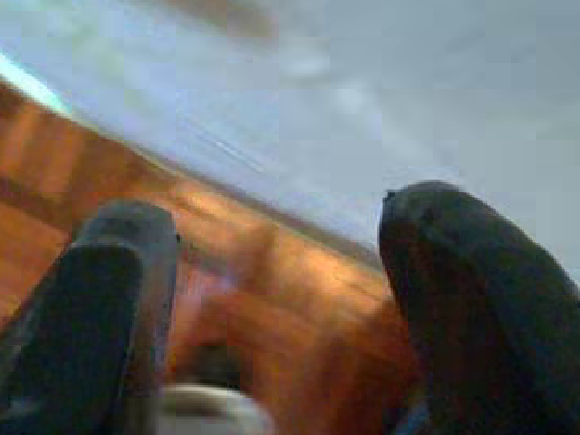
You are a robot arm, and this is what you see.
Question: From the camera, how far is the spot at <140, 176>? Roughly is fine.
Answer: It's about 631 millimetres away.

Question: is the spot at <453, 99> nearer to camera compared to the spot at <21, 231>
(yes/no)
Answer: Yes

Question: Tell me how far it is between the spot at <34, 226> and the spot at <21, 231>. Roughly is fine.
Answer: I get 14 millimetres.

Question: how far away is the spot at <566, 139> from the camera in this shot
Roughly is fine.
Answer: It's 105 millimetres away.

Question: At what distance from the camera does the spot at <34, 226> appear? Roughly is fine.
Answer: It's about 631 millimetres away.

Question: What distance is the spot at <216, 42> from the camera at? Roughly is fine.
Answer: I'd estimate 143 millimetres.

Question: Tell me the distance from the viewpoint to the spot at <440, 236>. Roughly is fine.
Answer: The depth is 82 millimetres.

